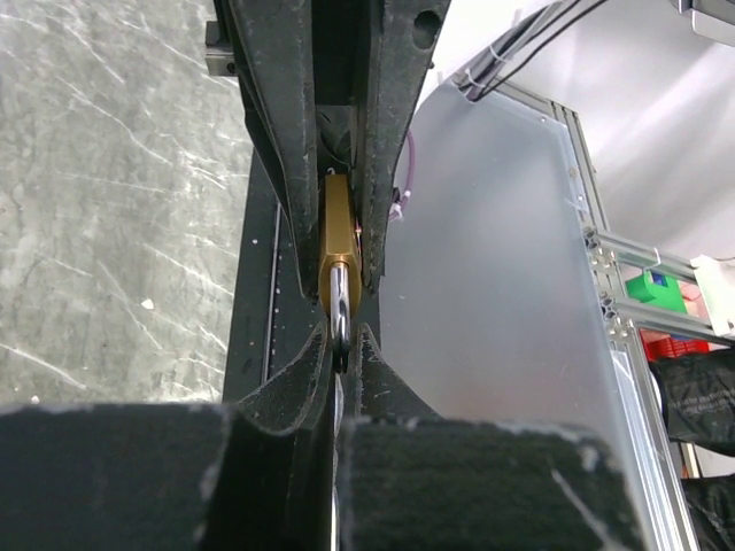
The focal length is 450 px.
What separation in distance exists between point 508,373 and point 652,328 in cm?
32.9

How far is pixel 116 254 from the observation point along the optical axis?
392 mm

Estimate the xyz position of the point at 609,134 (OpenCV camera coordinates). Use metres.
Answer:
(0.553, -0.327, 1.013)

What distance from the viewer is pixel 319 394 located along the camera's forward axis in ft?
0.28

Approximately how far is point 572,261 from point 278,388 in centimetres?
69.6

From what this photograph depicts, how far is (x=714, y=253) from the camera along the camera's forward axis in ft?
4.97

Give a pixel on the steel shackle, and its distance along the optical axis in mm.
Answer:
(340, 301), 122 mm

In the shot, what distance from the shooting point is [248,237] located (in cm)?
46.0

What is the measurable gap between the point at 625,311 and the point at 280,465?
746mm

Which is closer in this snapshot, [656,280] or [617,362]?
[617,362]

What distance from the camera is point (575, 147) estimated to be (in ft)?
2.75

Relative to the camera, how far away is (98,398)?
0.34 m

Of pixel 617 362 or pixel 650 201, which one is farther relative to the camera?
pixel 650 201

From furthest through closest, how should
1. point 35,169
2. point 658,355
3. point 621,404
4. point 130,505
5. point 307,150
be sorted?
point 658,355, point 621,404, point 35,169, point 307,150, point 130,505

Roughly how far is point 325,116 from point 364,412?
13.0 centimetres

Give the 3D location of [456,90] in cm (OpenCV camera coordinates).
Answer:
(14.7, -30.6, 72.7)

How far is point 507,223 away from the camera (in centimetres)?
65.4

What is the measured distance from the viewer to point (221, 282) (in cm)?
42.6
